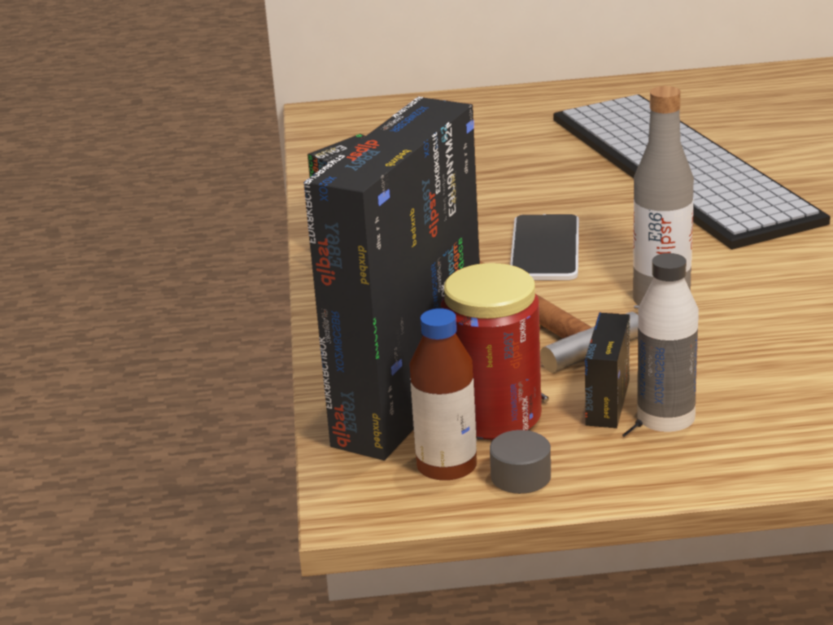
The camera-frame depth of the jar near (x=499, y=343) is 142 centimetres.
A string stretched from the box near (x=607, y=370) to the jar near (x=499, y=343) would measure 11 centimetres.
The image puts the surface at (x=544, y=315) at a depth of 163 centimetres.
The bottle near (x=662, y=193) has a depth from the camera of 160 centimetres.
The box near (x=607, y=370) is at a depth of 145 centimetres.
